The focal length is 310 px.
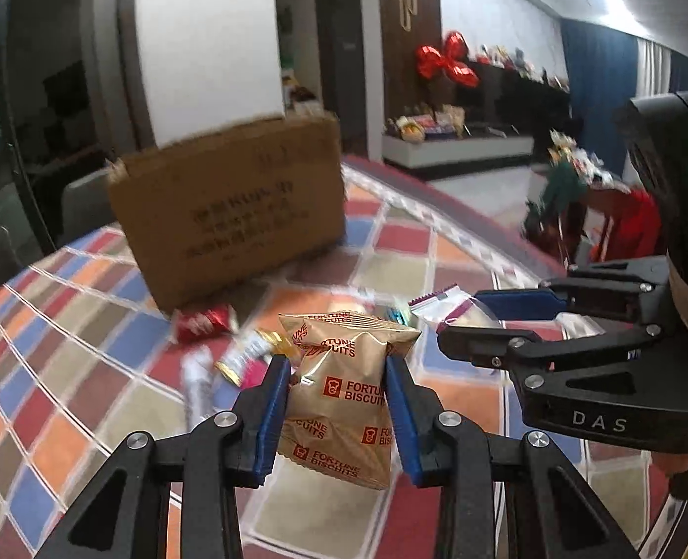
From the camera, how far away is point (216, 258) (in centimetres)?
28.3

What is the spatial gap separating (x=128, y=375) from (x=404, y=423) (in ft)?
0.86

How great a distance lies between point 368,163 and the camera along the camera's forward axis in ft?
1.98

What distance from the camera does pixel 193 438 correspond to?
2.50 inches

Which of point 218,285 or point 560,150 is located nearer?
point 218,285

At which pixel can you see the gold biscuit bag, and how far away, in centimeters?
[345, 395], 10.3 centimeters

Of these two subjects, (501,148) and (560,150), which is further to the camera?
(501,148)

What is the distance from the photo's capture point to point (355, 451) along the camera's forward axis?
0.332ft

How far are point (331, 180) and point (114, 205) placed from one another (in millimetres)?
215

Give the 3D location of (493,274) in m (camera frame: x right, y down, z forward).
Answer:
(0.167, -0.006, 0.312)

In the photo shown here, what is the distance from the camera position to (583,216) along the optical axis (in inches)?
17.64

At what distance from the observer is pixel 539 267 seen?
0.32 m

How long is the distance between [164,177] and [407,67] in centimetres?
258.2

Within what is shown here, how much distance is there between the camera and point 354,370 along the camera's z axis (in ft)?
0.35

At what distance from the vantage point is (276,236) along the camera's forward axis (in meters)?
0.31

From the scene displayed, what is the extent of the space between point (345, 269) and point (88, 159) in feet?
7.41

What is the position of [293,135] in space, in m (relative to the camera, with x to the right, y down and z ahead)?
(-0.047, -0.135, 0.261)

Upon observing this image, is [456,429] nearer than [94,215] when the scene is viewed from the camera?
Yes
